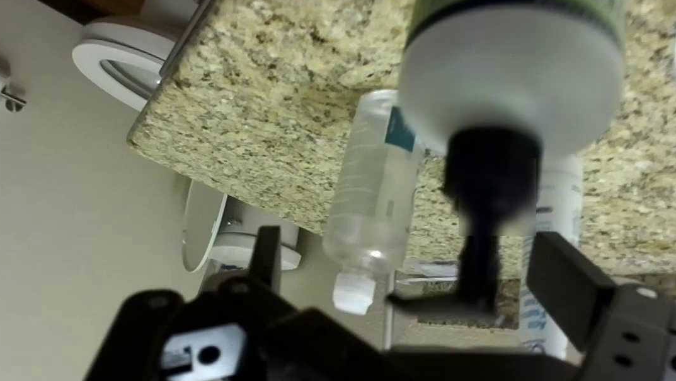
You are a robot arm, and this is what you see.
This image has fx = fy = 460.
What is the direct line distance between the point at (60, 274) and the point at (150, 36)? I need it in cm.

Roughly 78.7 cm in a straight line.

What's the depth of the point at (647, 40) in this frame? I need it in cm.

25.9 cm, roughly.

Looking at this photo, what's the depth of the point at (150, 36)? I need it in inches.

Depth: 44.0 in.

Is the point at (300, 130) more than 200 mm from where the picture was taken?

yes

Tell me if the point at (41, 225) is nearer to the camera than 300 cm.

yes

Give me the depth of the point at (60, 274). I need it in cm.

Somewhere near 138.2 cm.

